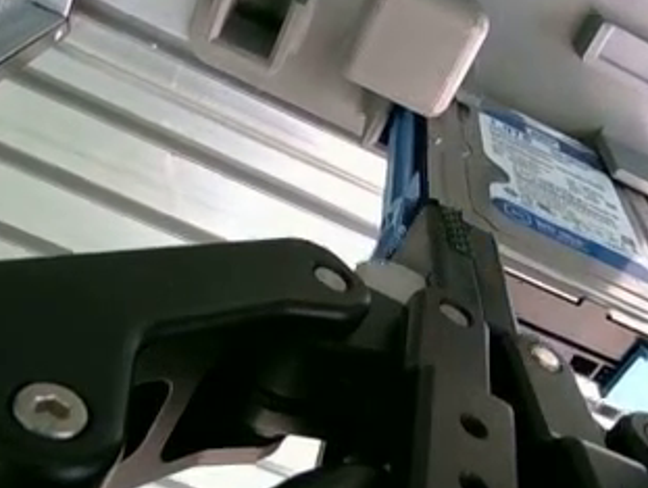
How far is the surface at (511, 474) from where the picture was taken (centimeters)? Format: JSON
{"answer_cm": 8.6}
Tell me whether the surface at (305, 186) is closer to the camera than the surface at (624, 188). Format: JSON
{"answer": false}
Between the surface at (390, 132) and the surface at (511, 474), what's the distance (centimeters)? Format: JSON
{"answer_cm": 23.8}
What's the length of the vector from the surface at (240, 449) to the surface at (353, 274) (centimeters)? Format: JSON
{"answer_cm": 3.0}
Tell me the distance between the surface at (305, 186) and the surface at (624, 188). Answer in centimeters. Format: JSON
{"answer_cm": 14.1}
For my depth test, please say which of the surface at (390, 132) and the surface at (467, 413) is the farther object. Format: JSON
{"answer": "surface at (390, 132)"}
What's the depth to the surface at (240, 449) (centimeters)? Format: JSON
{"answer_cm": 11.0}
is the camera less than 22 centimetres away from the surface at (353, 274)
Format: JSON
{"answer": true}
